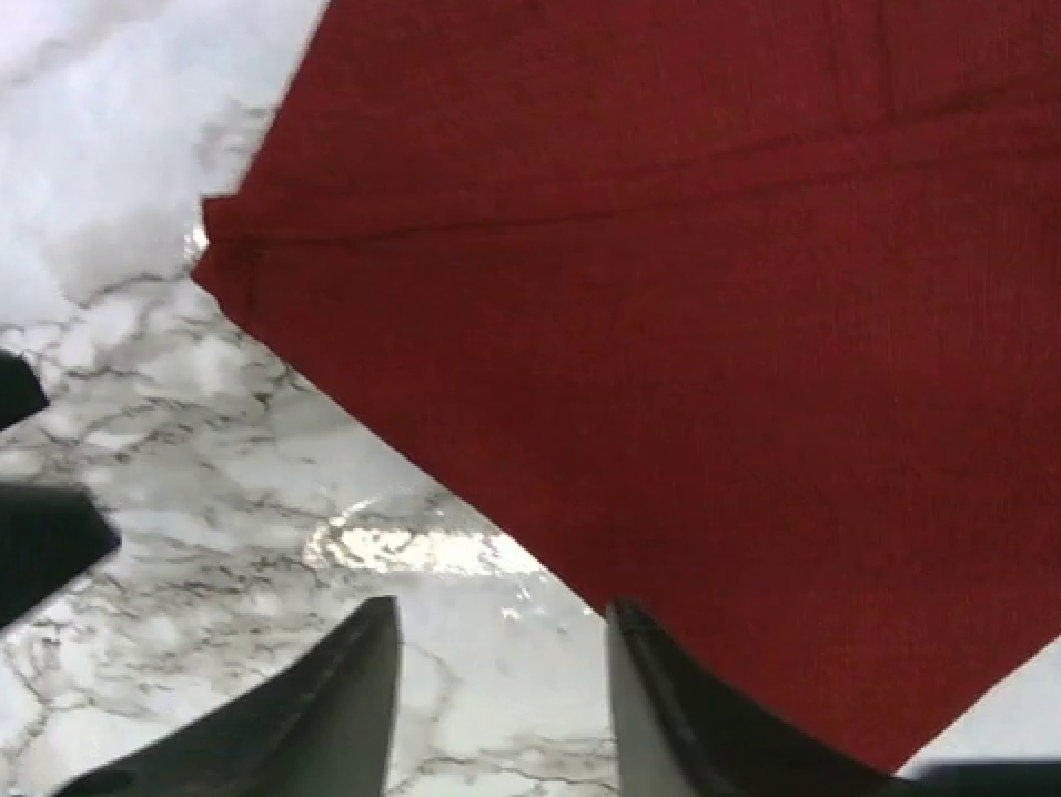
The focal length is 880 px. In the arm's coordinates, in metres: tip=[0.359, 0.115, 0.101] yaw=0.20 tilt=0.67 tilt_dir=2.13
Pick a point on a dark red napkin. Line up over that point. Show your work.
Dark red napkin: pixel (804, 294)
Spot straight below the gripper: (581, 523)
Offset right in the picture ≈ 0.047 m
Offset up in the picture ≈ 0.053 m
Picture right, in the arm's axes = (cos(yaw), sin(yaw)) = (cos(0.20), sin(0.20)) = (0.980, 0.199)
Picture up, in the arm's axes = (-sin(yaw), cos(yaw)) = (-0.199, 0.980)
Move = offset right * picture right + offset up * picture up = 0.047 * (0.980, 0.199) + 0.053 * (-0.199, 0.980) = (0.036, 0.061) m
Target = tip + move = (0.359, 0.115) + (0.036, 0.061) = (0.395, 0.176) m
Distance to move = sqrt(0.036^2 + 0.061^2) = 0.071 m
Lined up already (within 0.02 m)? 0.071 >= 0.02, so no
